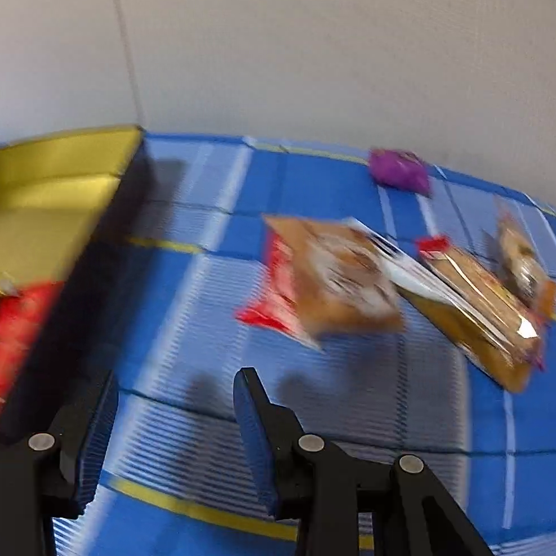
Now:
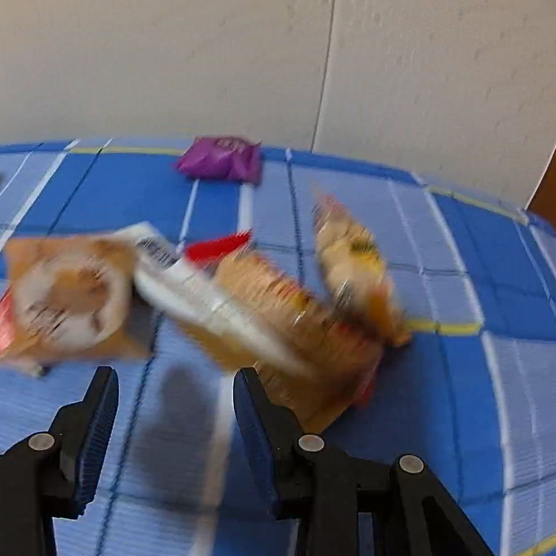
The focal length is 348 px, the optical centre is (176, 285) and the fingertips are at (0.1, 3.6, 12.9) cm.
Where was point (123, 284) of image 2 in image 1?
[382, 266]
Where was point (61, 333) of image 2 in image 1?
[368, 303]
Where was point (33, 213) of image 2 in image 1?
[244, 200]
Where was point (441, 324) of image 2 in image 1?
out of view
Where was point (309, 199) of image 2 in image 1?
[469, 212]
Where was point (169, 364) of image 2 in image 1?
[417, 335]
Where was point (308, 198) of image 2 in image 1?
[468, 211]
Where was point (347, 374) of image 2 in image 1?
[529, 348]
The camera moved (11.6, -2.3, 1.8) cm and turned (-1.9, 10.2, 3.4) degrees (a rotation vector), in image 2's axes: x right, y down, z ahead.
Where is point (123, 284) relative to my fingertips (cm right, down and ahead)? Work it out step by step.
Same point in image 1: (382, 266)
Lens distortion: too large to triangulate
Depth by eye ≈ 18.1 cm
Right of the camera = (x - centre x) · depth / focal length = (123 - 176) · 18.1 / 348 = -2.8 cm
Down from the camera = (y - centre y) · depth / focal length = (284 - 285) · 18.1 / 348 = -0.1 cm
Offset = (right, down, depth) - fingertips = (-2.8, -0.1, 18.1) - (0.1, 3.6, 12.9) = (-2.9, -3.7, 5.2) cm
Is that point where the fingertips would close? no
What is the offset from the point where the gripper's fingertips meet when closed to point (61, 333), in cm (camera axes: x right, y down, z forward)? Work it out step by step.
Same point in image 1: (368, 303)
Lens distortion: too large to triangulate
Depth by eye ≈ 15.2 cm
Right of the camera ≈ -5.2 cm
Down from the camera ≈ 2.2 cm
Offset = (right, down, depth) - fingertips = (-5.2, 2.2, 15.2) - (0.1, 3.6, 12.9) = (-5.3, -1.4, 2.3) cm
Is that point where the fingertips would close? no
